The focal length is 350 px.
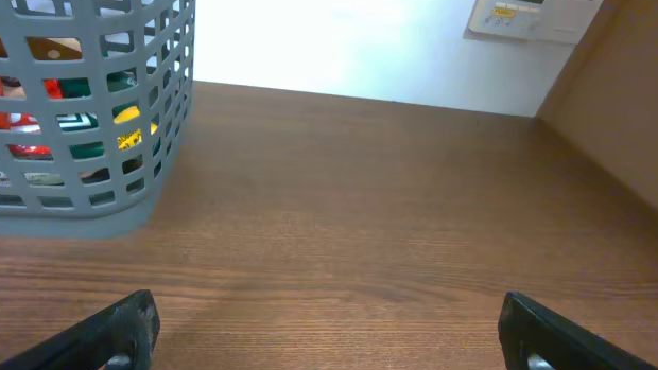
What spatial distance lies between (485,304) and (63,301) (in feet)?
1.089

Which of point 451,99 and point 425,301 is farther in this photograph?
point 451,99

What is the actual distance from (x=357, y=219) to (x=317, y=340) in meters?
0.141

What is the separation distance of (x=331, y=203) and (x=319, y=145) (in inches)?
4.62

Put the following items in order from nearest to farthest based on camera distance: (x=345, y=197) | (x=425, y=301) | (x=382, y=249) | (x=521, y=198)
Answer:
(x=425, y=301), (x=382, y=249), (x=345, y=197), (x=521, y=198)

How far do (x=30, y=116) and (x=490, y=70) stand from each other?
0.660 meters

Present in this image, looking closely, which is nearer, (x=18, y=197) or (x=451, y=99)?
(x=18, y=197)

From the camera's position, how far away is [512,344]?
0.291 feet

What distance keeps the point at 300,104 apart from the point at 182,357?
0.421m

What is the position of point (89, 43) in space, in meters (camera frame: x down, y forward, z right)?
(-0.079, 0.190, -0.134)

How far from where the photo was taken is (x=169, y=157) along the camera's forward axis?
34.6 centimetres

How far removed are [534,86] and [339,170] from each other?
47.9cm

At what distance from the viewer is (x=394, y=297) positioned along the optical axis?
292 mm

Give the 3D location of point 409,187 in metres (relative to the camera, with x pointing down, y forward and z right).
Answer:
(0.003, 0.424, 0.099)

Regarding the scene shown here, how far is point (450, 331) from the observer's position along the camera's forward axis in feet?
0.902

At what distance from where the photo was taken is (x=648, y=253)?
398 mm

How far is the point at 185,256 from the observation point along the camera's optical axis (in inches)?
11.45

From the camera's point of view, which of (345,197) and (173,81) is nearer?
(173,81)

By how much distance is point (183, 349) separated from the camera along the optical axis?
0.231 meters

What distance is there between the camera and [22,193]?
0.244 metres

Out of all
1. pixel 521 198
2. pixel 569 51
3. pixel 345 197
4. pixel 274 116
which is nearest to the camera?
pixel 345 197

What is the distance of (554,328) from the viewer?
73 mm

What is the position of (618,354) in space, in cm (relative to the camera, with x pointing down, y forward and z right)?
(3.1, 6.2, 5.2)
